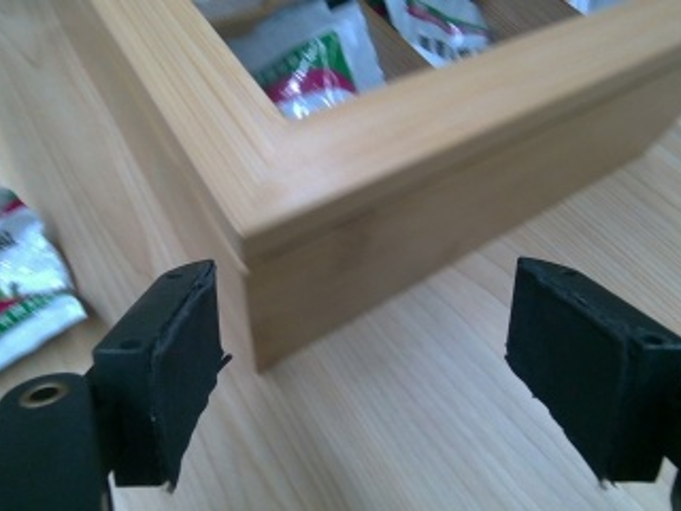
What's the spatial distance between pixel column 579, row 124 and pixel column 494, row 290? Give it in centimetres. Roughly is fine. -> 7 cm
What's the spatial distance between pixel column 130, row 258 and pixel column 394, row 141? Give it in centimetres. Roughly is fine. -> 13 cm
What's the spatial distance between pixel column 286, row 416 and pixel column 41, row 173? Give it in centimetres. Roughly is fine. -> 15 cm
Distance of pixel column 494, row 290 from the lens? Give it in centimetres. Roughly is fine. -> 19 cm
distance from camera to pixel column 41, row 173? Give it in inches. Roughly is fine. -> 8 in
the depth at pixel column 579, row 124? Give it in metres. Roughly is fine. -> 0.15 m
